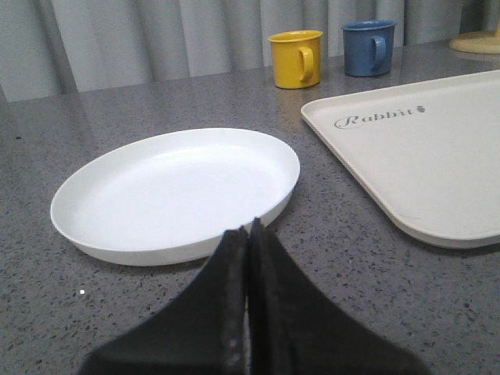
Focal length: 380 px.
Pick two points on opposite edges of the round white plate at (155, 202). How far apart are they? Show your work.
True size ≈ 17.1 cm
Opposite edges: (52, 222), (298, 173)
Apparent size = √((298 − 52)² + (222 − 173)²) = 251 px
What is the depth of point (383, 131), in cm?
37.1
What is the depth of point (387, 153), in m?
0.33
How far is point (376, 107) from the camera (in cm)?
43.5
